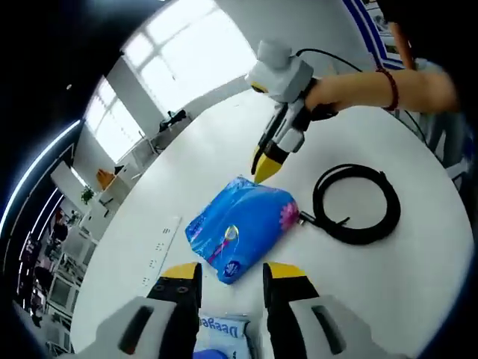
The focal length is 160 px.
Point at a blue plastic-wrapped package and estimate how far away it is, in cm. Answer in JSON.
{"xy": [246, 218], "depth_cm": 18.0}
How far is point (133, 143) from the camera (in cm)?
286.7
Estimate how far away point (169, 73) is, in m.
1.822
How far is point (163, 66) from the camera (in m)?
1.733
